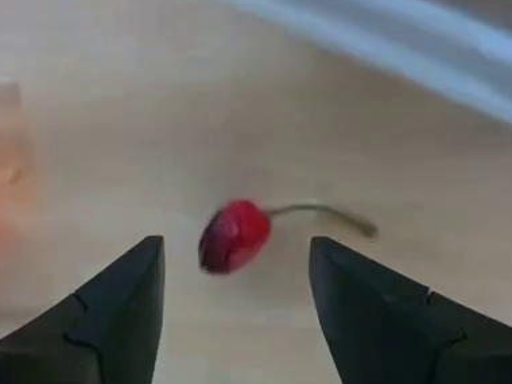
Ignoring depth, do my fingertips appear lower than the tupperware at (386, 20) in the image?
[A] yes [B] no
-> [A] yes
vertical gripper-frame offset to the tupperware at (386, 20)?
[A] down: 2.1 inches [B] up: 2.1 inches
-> [B] up: 2.1 inches
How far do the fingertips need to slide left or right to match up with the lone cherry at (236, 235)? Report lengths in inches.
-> left: 0.1 inches
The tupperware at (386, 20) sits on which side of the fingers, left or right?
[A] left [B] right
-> [B] right
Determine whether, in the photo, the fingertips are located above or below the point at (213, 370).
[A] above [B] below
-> [A] above
